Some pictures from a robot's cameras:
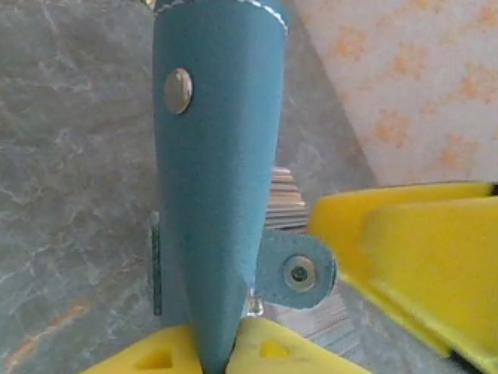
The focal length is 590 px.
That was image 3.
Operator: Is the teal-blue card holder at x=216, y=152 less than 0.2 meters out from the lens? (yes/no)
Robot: yes
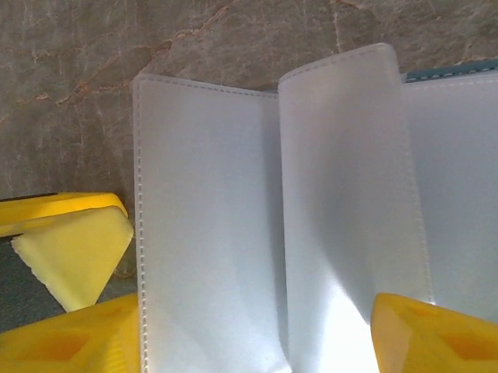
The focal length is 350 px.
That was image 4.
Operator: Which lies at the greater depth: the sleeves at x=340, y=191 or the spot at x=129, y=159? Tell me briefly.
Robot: The spot at x=129, y=159, by depth.
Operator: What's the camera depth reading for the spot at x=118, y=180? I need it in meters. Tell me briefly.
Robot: Approximately 0.181 meters.
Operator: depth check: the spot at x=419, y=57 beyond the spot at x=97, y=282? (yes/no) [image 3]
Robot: yes
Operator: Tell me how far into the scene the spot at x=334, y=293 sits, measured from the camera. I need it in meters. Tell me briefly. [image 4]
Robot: Estimated at 0.104 meters.
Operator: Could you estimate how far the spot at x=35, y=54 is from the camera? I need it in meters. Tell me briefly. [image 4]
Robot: It's about 0.225 meters away.
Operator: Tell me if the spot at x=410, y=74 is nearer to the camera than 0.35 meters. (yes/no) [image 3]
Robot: no
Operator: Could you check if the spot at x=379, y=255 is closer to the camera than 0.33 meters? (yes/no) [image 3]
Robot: yes
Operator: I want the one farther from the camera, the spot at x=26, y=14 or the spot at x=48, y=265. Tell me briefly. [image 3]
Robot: The spot at x=26, y=14 is the more distant one.
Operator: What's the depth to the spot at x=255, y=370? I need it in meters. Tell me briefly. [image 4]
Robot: It's 0.109 meters away.
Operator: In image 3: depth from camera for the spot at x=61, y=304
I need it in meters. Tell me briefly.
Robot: Around 0.268 meters.
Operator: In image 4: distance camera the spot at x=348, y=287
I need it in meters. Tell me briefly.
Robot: Somewhere near 0.103 meters.
